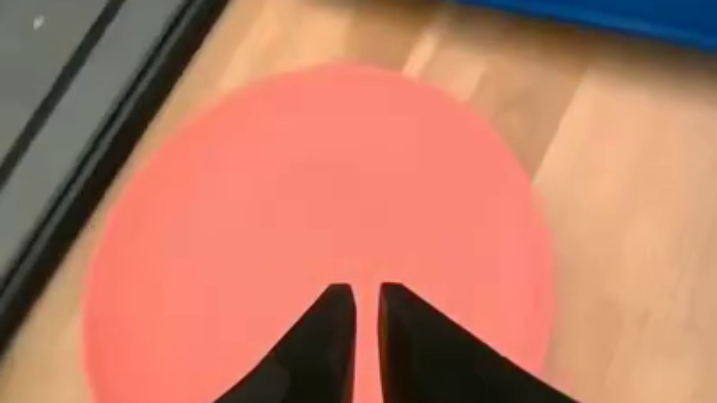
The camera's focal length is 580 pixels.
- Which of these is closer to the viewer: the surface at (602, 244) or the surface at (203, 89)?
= surface at (602, 244)
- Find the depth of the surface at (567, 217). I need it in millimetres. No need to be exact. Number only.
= 296
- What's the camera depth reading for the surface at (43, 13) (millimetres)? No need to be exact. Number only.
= 1872
